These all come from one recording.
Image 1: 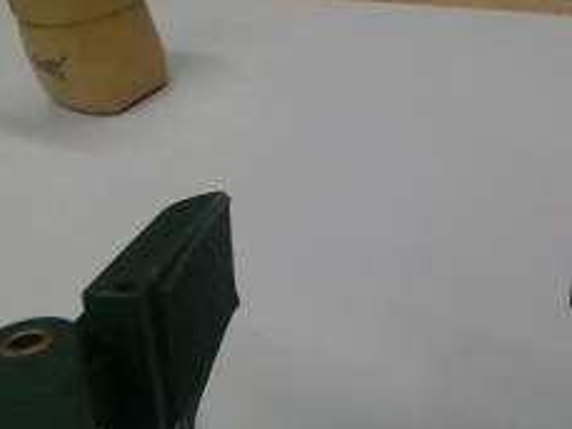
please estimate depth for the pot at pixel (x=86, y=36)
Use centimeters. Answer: 32.4 cm.
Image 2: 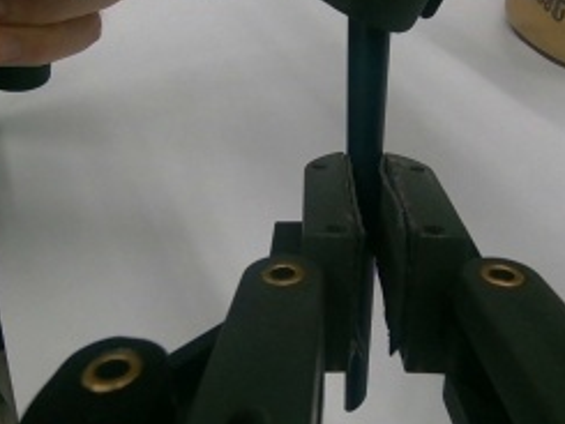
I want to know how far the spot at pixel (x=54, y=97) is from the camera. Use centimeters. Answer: 29.8 cm.
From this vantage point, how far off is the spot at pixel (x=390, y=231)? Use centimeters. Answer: 8.3 cm.
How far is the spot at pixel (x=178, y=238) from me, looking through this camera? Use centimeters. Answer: 21.8 cm.
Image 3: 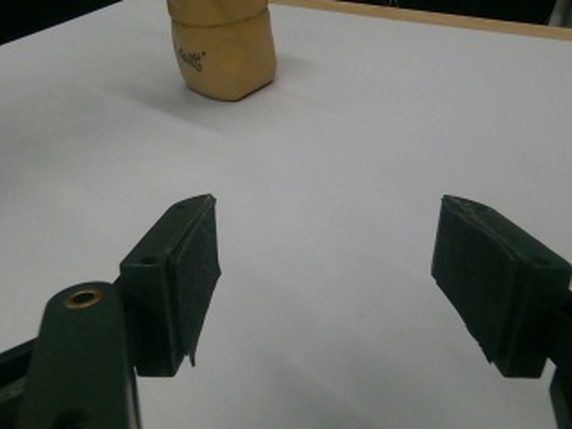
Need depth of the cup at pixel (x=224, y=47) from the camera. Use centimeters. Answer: 27.9 cm.
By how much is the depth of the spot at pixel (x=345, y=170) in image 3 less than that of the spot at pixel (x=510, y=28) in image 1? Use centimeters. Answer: 13.3 cm.
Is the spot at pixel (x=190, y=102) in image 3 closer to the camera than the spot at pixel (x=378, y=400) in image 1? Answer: No.
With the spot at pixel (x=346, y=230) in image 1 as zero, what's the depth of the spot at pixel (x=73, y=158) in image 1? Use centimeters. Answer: 8.6 cm.
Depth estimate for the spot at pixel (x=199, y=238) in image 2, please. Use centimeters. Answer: 21.6 cm.
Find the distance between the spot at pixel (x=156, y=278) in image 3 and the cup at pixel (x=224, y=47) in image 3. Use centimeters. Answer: 24.6 cm.
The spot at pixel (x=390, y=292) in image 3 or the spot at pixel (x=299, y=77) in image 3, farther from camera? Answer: The spot at pixel (x=299, y=77) in image 3.
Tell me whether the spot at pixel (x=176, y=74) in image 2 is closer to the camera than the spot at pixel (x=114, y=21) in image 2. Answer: Yes.
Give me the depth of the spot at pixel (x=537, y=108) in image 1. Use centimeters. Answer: 27.8 cm.
